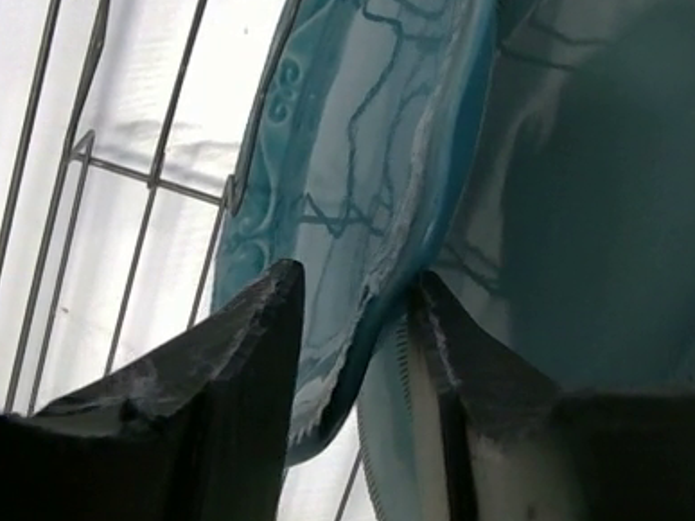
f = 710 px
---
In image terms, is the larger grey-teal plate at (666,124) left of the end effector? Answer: no
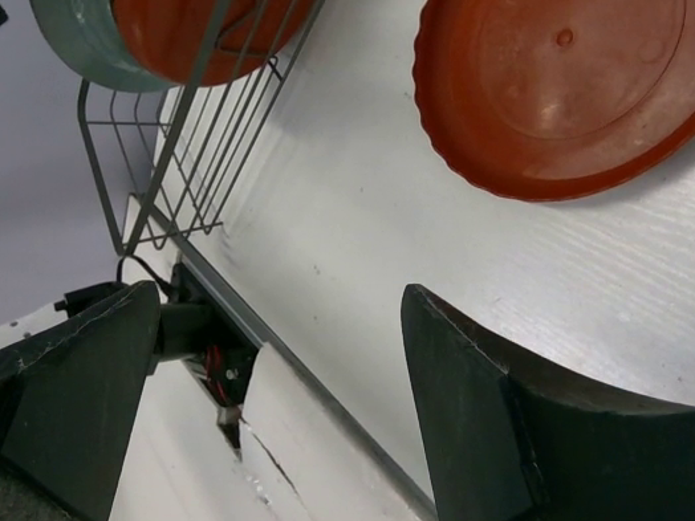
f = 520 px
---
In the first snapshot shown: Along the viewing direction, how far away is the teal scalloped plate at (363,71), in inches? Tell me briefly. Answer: The teal scalloped plate at (363,71) lies at roughly 9 inches from the camera.
